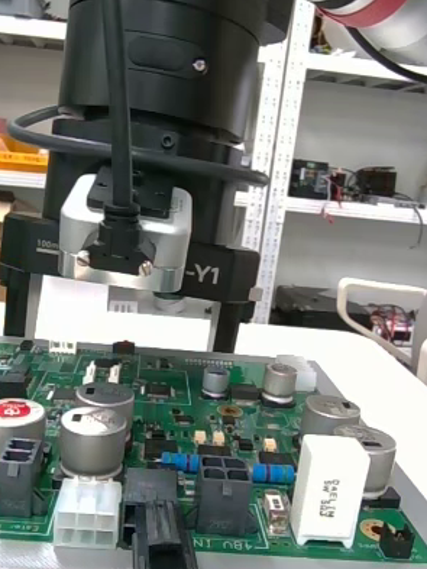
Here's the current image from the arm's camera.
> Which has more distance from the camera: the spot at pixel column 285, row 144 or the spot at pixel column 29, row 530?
the spot at pixel column 285, row 144
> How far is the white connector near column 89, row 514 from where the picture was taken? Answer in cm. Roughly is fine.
~12 centimeters
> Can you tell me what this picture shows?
A green circuit board full of components sits in front of a black robotic gripper or arm, with white shelves of equipment in the background.
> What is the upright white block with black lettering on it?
It is an electronic component, which looks like a power resistor, mounted on the board.
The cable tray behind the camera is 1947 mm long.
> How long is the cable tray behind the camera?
The cable tray behind the camera is 1947 mm long.
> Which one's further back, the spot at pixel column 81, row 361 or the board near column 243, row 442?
the spot at pixel column 81, row 361
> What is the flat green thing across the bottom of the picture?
A circuit board
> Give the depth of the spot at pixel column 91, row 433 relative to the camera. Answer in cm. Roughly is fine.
~15 centimeters
